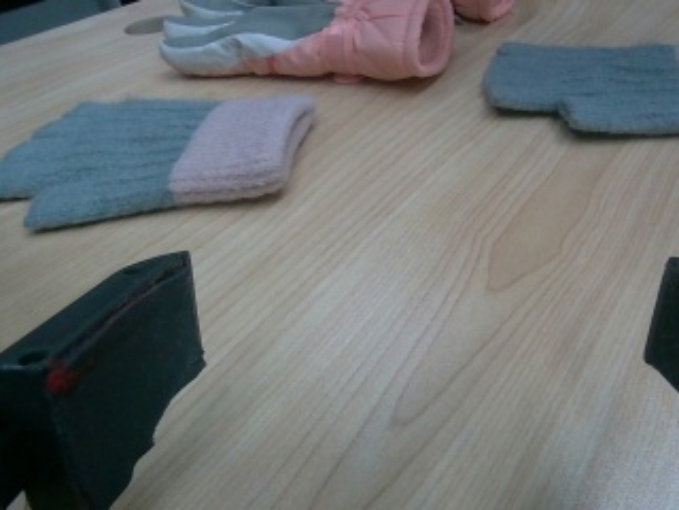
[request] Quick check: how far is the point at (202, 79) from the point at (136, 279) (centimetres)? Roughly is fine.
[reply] About 28 centimetres apart.
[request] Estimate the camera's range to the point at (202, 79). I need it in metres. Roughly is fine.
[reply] Depth: 0.32 metres.
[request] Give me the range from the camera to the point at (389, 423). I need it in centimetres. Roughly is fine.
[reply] Looks like 13 centimetres.
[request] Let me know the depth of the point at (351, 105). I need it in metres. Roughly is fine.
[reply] I'd say 0.27 metres.
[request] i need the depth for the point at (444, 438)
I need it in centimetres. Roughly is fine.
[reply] Somewhere near 12 centimetres.
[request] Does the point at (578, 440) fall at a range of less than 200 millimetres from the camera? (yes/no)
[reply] Yes
